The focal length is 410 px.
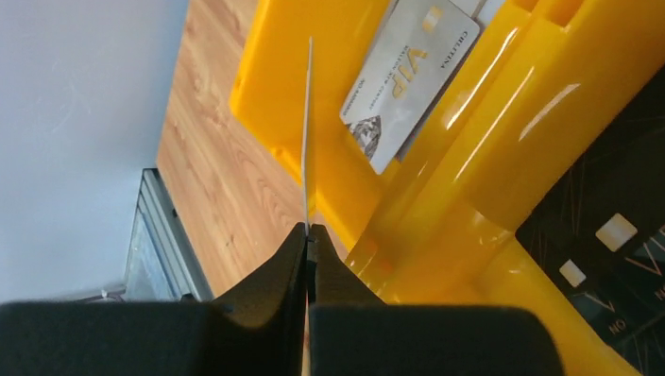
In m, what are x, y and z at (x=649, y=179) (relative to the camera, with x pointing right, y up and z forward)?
(0.101, 0.003, 0.130)

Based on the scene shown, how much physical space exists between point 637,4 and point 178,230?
1.741 ft

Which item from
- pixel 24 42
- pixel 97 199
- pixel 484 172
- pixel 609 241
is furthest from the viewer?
pixel 97 199

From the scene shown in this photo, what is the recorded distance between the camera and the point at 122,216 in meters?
0.64

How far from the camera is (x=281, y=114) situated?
222mm

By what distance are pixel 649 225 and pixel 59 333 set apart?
0.16 metres

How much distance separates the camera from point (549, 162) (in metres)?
0.14

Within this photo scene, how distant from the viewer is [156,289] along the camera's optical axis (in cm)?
58.8

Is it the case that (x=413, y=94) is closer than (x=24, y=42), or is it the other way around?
(x=413, y=94)

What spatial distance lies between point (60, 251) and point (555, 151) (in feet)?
2.31

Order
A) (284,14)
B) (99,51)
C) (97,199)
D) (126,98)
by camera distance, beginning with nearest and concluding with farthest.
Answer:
(284,14) < (99,51) < (126,98) < (97,199)

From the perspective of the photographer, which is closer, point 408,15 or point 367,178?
point 408,15

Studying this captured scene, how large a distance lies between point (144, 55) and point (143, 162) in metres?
0.17

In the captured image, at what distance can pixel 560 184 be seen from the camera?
0.15 m

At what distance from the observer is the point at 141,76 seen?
0.49m

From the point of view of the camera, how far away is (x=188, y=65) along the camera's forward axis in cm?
44.3

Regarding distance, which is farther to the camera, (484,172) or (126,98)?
(126,98)

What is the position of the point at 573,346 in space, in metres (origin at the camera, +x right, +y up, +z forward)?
(0.095, -0.063, 0.162)

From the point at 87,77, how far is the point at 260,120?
1.171ft

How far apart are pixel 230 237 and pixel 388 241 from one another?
290 mm

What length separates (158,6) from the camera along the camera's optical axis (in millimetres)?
445

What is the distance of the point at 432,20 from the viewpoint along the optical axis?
7.24 inches

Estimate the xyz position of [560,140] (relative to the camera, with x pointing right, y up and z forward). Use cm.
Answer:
(7.1, 1.5, 12.6)
